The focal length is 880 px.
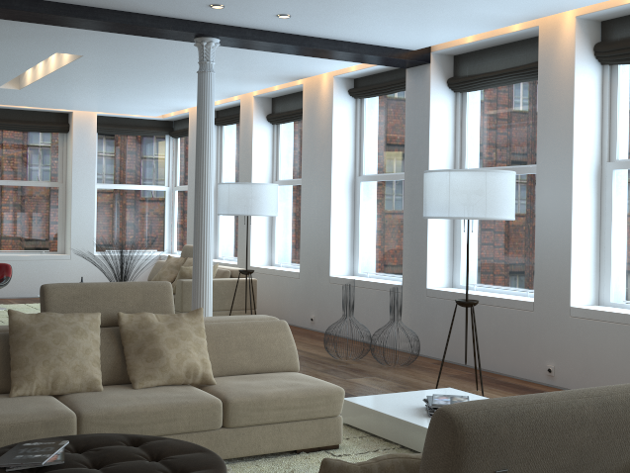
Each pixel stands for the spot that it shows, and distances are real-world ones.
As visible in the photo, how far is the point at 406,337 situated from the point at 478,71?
264cm

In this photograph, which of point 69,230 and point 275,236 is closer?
point 275,236

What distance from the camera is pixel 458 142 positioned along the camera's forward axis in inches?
346

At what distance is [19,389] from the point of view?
4.49 meters

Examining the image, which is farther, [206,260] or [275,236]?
[275,236]

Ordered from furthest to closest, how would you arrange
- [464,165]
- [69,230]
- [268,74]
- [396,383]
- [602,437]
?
[69,230], [268,74], [464,165], [396,383], [602,437]

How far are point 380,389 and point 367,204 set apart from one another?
11.6 feet

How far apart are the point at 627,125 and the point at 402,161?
299 centimetres

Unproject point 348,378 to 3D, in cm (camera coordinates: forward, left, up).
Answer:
(744, -28, -119)

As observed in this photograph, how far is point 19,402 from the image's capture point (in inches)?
172

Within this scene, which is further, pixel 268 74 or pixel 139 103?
pixel 139 103

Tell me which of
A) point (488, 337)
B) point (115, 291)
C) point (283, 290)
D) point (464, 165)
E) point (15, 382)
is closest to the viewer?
point (15, 382)

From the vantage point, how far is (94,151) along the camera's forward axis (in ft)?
46.7

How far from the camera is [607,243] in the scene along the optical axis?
7.22 m

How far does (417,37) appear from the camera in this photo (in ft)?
26.0

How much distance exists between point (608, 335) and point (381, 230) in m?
3.56

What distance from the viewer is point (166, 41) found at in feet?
27.0

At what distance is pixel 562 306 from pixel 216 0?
368cm

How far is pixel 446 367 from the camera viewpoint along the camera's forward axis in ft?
26.6

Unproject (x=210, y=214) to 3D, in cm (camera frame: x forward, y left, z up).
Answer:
(761, 91, 19)

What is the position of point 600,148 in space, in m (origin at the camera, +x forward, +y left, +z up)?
(7.27, -2.34, 0.72)

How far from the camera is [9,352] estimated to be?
15.3 ft

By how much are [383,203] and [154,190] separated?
6.33m
